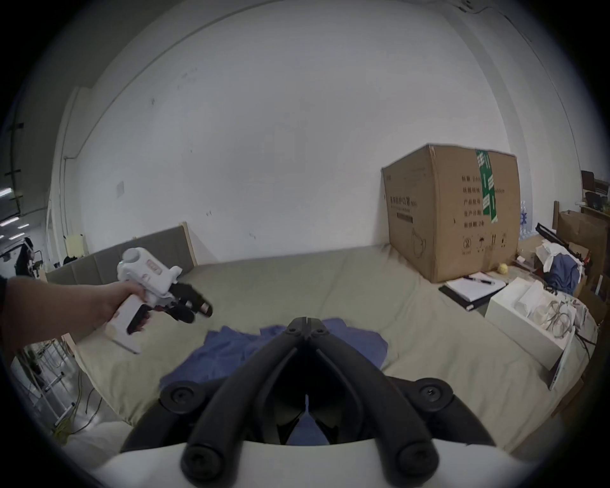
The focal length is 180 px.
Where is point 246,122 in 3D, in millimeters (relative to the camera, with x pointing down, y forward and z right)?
(-869, 1055, -413)

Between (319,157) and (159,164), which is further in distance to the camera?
(159,164)

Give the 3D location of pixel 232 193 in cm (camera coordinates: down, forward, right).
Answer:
(-36.2, 119.4, -51.9)

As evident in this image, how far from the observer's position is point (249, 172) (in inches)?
45.02

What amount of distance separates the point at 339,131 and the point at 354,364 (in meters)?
1.244

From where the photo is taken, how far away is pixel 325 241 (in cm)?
119.7

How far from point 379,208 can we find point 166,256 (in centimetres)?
150.2

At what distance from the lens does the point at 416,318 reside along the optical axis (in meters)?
0.405

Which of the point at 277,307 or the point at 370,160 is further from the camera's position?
the point at 370,160

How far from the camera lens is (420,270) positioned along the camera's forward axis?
0.656m

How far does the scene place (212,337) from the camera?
1.463ft

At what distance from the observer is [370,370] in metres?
0.057

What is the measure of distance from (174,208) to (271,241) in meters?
0.935

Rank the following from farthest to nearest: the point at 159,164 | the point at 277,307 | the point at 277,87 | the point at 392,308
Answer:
the point at 159,164 → the point at 277,87 → the point at 277,307 → the point at 392,308

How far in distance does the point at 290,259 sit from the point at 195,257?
0.880 m

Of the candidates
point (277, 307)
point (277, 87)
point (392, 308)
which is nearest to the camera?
point (392, 308)

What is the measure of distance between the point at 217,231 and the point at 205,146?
26.67 inches

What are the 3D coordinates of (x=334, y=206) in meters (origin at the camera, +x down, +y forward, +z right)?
(-0.246, 1.135, 0.191)

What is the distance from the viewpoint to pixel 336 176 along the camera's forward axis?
1.087 m

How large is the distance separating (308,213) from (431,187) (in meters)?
0.788

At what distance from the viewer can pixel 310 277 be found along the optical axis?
803 mm

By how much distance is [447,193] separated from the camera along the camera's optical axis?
464 mm

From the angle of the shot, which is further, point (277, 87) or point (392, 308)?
point (277, 87)
